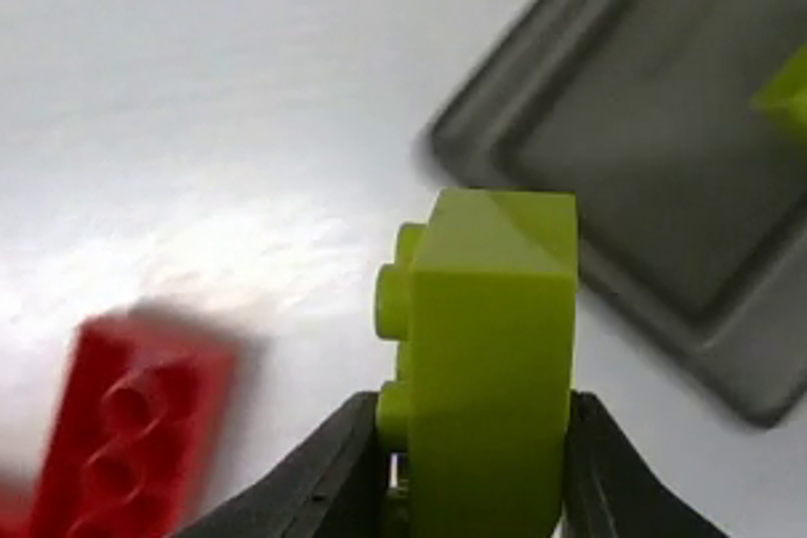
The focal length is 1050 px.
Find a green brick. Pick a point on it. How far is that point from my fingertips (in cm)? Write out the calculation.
Where the fingertips would meet: at (472, 420), depth ≈ 14.9 cm
Green brick: at (480, 280), depth ≈ 12.1 cm
Ahead = object depth - fingertip depth = 12.1 - 14.9 = -2.8 cm
Right of the fingertips ≈ 0.2 cm
Down from the fingertips ≈ -2.0 cm
Straight-line distance = sqrt(ahead^2 + right^2 + down^2) = sqrt((-2.8)^2 + 0.2^2 + (-2.0)^2) = 3.4 cm
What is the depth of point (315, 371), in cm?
24.7
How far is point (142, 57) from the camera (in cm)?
24.2
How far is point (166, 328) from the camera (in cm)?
24.5
